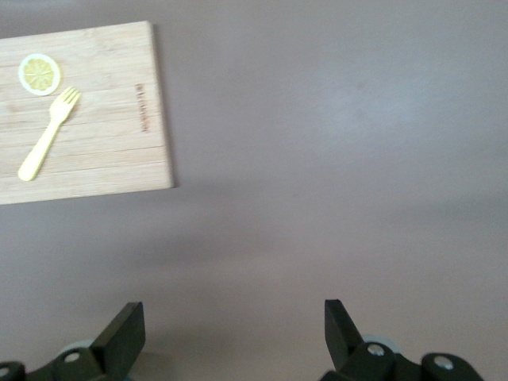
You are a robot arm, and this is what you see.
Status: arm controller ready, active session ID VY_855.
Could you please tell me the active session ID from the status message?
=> The active session ID is VY_855.
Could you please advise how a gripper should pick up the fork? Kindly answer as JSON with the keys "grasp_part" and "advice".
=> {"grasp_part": "handle", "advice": "Close the fingers gently across the sides of the handle, avoid pressing on the tines, and lift straight up."}
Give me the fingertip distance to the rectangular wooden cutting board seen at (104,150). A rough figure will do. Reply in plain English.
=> From the end effector fingertips to the rectangular wooden cutting board seen at (104,150) it is 37cm.
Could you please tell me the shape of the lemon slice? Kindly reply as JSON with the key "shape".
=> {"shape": "round"}
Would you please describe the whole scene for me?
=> A light wooden board lies at the upper left of a plain grey surface, with a lemon slice and a pale yellow fork on top of it. Two black gripper fingers reach in from the bottom edge of the view. The rest of the surface is empty.
